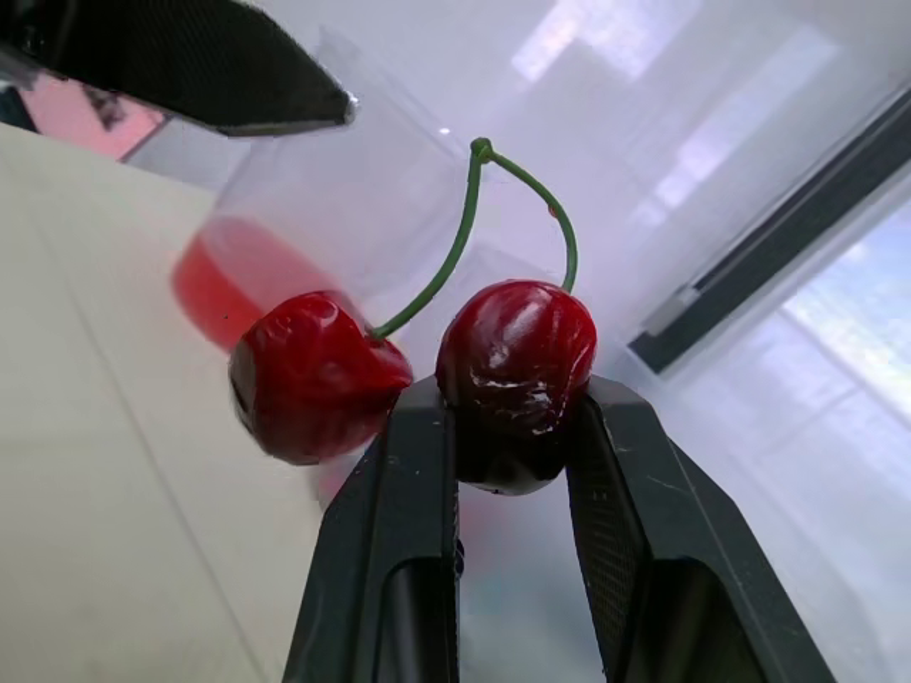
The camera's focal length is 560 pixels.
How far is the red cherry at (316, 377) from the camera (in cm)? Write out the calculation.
Physical span ≈ 2.6 cm
Opposite edges: (255, 437), (365, 330)
Apparent span = sqrt((365 - 255)^2 + (437 - 330)^2) = 153 px
Distance = focal length * physical span / apparent span = 560 * 2.6 / 153 = 9.5 cm
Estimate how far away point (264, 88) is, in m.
0.116
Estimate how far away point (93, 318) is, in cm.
40.6
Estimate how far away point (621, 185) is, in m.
0.733
